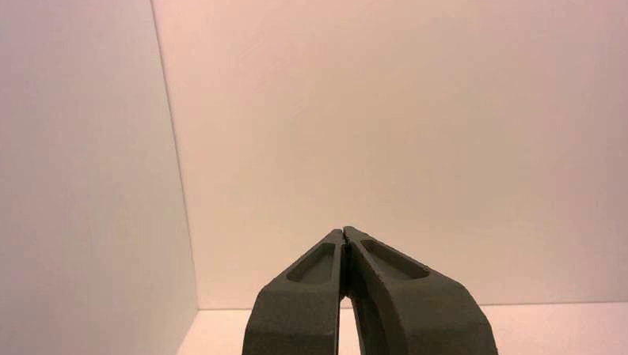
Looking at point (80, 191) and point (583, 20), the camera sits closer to point (80, 191).
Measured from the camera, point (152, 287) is 21.7 in away.
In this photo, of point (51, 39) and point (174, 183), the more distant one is point (174, 183).
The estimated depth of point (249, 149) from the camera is 24.1 in.
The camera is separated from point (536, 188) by 23.5 in.
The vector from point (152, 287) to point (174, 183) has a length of 7.1 in.
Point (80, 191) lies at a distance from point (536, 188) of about 27.4 in.
